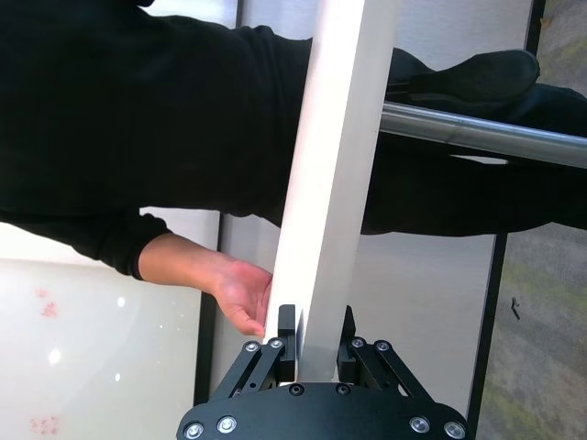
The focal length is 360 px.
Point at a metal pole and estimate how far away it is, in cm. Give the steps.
Location: (402, 119)
Endpoints: (482, 149), (488, 121)
Size in the image = √((488 - 482)² + (149 - 121)²) = 29 px
Actual size ≈ 2.6 cm
Depth = focal length · actual size / size in the image = 360 · 2.6 / 29 = 32.3 cm
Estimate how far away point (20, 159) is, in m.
0.499
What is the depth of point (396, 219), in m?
0.719
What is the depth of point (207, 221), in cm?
118.3
